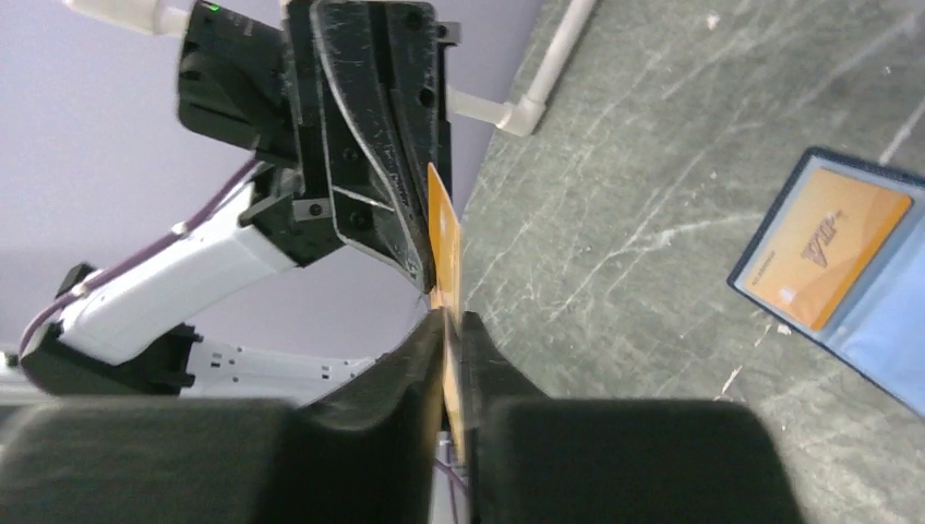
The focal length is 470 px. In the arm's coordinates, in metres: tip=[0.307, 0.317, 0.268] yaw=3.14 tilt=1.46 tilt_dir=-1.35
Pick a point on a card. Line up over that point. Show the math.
Card: at (442, 240)
Going straight down, the gripper lands at: (874, 389)
Offset right in the picture ≈ 0.004 m
Offset up in the picture ≈ 0.025 m
Picture right, in the arm's axes = (cos(yaw), sin(yaw)) = (cos(3.14), sin(3.14)) = (-1.000, 0.002)
Picture up, in the arm's axes = (-sin(yaw), cos(yaw)) = (-0.002, -1.000)
Move = offset right × picture right + offset up × picture up = 0.004 × (-1.000, 0.002) + 0.025 × (-0.002, -1.000) = (-0.004, -0.025) m
Target = tip + move = (0.307, 0.317) + (-0.004, -0.025) = (0.303, 0.292) m
Distance to move = √((-0.004)² + (-0.025)²) = 0.025 m
Lined up before the move (within 0.02 m)? 0.025 ≥ 0.02, so no
